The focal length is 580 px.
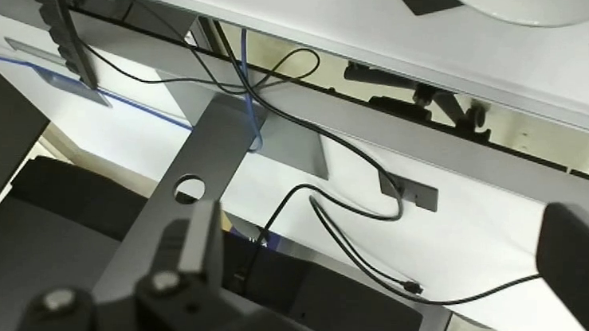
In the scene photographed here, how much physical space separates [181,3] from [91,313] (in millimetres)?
502

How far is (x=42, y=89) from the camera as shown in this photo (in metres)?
1.12

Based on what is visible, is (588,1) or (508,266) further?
(508,266)

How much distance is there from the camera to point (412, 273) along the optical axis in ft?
3.62

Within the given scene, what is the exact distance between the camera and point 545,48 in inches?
16.15

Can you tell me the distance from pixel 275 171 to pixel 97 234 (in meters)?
0.28

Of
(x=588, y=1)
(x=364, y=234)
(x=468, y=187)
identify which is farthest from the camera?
(x=364, y=234)

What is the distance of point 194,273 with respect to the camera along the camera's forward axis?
0.12 meters

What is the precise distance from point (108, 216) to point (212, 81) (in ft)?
0.87

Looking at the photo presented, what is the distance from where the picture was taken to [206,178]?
2.364ft

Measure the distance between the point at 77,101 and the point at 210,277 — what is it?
105.5 cm

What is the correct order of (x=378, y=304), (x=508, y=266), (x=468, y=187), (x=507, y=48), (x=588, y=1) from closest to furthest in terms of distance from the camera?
1. (x=588, y=1)
2. (x=507, y=48)
3. (x=468, y=187)
4. (x=378, y=304)
5. (x=508, y=266)

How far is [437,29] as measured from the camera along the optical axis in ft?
1.46

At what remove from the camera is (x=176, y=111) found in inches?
34.71

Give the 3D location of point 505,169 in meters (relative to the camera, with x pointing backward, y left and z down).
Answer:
(-0.629, -0.222, 0.004)

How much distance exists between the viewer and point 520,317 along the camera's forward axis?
1053 millimetres

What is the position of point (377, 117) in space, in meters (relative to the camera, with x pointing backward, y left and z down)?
(-0.668, -0.093, -0.055)

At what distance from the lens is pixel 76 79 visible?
0.93 metres

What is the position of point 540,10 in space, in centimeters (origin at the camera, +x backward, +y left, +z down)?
(-25.2, -10.4, -6.6)

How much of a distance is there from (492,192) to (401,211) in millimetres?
191

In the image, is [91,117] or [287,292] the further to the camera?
[91,117]

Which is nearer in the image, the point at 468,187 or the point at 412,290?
the point at 468,187

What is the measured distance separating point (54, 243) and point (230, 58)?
365 millimetres
